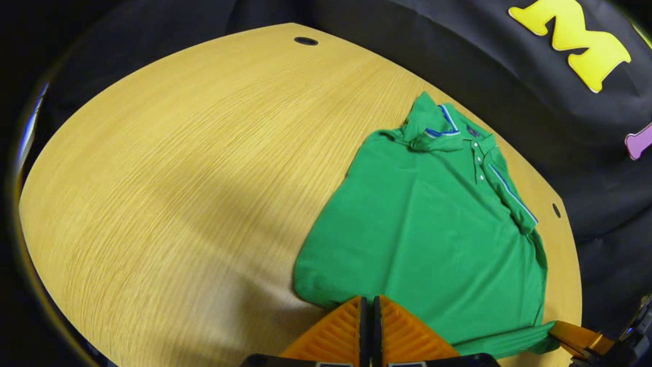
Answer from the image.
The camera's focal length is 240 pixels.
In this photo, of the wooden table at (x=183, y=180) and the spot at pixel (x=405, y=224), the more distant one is the spot at pixel (x=405, y=224).
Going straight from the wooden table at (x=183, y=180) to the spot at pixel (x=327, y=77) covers 28.0 cm.
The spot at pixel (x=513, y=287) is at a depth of 20.1 cm.
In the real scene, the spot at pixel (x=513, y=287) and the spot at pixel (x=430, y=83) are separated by 55.5 cm, point to point.
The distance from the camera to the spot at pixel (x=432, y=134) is 26.9 cm.
